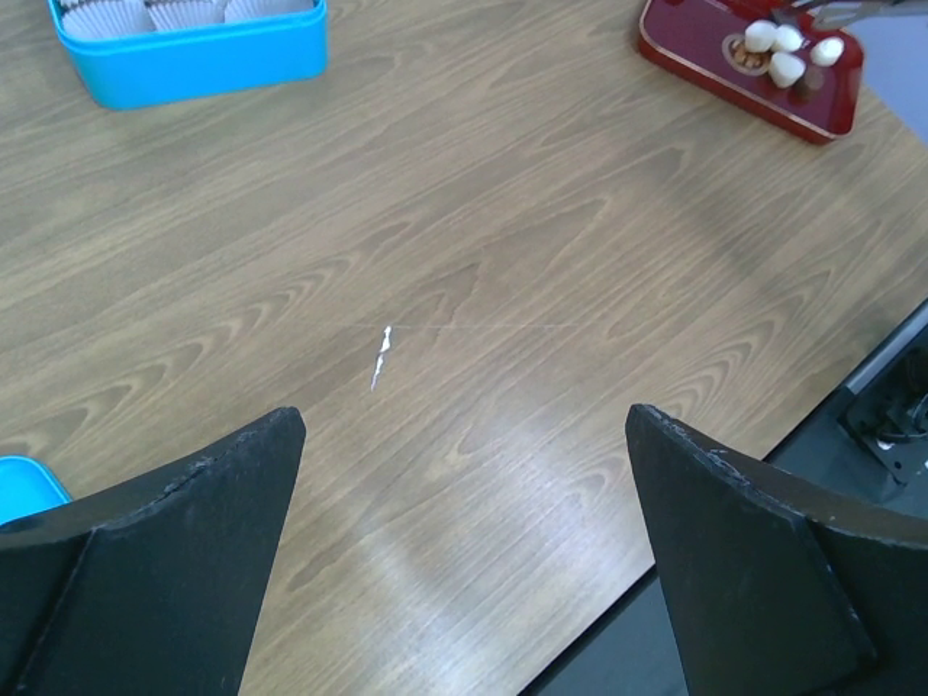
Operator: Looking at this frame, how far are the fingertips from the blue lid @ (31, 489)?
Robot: 31.8 centimeters.
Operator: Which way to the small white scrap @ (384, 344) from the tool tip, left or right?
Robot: Left.
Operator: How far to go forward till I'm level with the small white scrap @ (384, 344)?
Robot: 18.3 centimeters.
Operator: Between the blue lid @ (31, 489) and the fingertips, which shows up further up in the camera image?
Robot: The fingertips.
